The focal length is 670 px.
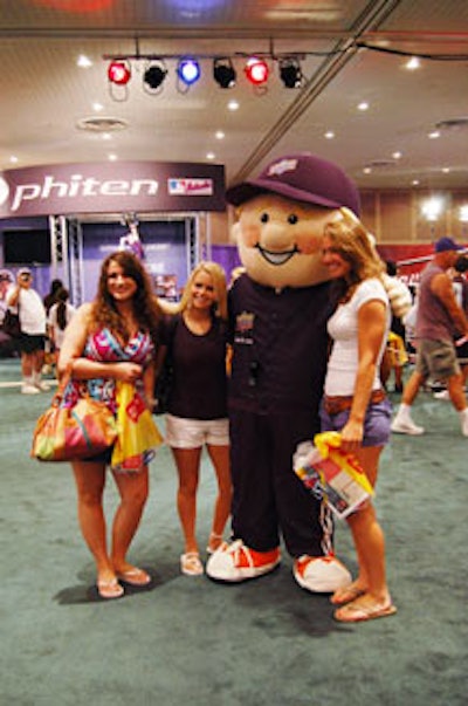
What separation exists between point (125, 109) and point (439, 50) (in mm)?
3845

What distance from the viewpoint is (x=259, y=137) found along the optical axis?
10.4m

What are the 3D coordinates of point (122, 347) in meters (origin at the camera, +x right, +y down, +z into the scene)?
(-0.40, -0.02, 2.40)

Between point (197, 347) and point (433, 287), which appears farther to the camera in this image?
point (433, 287)

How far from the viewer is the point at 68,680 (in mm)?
1960

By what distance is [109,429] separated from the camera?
7.70ft

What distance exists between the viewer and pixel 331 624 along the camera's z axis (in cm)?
225

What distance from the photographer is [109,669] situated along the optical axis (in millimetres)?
2014

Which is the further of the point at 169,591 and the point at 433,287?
the point at 433,287

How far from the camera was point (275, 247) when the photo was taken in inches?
96.6

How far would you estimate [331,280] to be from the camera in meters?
2.50

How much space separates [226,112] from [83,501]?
7420mm

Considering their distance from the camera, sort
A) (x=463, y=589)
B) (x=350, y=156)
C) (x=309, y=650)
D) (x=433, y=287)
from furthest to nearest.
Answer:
(x=350, y=156), (x=433, y=287), (x=463, y=589), (x=309, y=650)

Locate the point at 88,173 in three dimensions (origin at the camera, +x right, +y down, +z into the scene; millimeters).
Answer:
(-1884, -2315, 8625)

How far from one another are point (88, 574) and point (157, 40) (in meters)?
5.43

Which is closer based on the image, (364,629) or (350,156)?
(364,629)

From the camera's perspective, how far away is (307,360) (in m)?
2.46

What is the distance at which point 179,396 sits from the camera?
2.61 m

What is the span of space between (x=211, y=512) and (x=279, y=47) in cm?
507

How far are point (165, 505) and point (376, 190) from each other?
43.9 feet

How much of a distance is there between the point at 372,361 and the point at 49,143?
9.41 meters

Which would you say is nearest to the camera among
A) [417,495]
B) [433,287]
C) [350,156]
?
[417,495]

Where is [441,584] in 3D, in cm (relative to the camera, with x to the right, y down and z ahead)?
(79, 88, 253)
